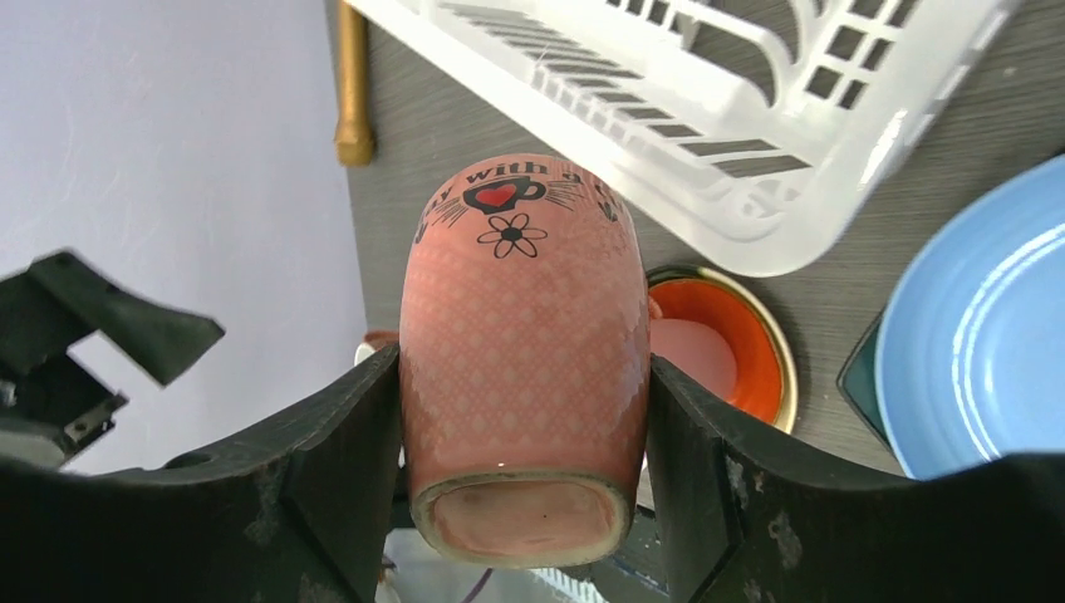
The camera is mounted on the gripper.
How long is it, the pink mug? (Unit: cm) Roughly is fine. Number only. 10
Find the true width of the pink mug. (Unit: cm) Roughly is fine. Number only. 5
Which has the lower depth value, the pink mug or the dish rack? pink mug
